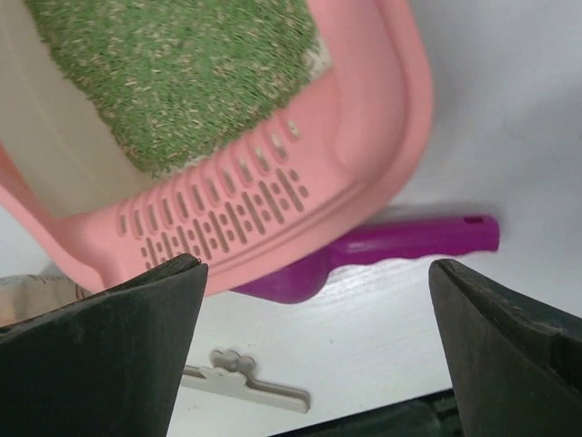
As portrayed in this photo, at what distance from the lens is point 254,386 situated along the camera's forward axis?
0.364 metres

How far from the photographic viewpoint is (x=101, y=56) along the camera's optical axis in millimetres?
322

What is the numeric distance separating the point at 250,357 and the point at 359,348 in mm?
103

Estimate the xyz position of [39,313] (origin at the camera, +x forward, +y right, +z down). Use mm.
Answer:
(342, -209, 79)

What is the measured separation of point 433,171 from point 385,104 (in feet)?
0.350

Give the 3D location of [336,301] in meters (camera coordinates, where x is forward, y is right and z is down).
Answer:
(0.314, 0.037, 0.067)

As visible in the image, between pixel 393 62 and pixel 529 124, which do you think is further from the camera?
pixel 529 124

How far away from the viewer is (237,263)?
0.764 ft

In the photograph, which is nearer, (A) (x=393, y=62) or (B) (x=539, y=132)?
(A) (x=393, y=62)

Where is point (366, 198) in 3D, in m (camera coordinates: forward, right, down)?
(0.198, 0.039, -0.010)

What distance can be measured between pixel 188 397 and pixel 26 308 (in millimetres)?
167

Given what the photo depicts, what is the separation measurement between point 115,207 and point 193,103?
0.326 ft

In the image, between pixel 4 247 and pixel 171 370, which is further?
pixel 4 247

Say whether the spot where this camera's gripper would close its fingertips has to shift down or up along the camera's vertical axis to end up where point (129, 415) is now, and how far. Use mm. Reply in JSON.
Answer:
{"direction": "down", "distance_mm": 29}

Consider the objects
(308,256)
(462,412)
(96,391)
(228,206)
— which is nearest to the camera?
(96,391)

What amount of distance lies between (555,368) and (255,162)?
0.558 feet

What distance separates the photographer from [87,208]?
303mm

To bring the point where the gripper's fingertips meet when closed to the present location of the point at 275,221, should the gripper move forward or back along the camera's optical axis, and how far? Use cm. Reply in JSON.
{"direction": "forward", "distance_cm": 6.3}

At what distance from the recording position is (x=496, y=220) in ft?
0.833

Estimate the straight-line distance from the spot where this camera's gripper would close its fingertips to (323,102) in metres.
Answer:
0.083

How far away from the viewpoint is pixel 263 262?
0.751 ft

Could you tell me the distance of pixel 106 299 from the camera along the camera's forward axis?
10.0 cm

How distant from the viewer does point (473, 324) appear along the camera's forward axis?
10.4 centimetres

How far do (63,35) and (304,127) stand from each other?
25.1 cm

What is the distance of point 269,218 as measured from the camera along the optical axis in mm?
216

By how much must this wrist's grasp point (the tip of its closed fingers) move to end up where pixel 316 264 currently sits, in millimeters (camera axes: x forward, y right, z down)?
(112, 7, 13)

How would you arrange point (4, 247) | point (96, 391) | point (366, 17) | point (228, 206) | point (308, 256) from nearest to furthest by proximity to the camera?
point (96, 391) → point (366, 17) → point (228, 206) → point (308, 256) → point (4, 247)
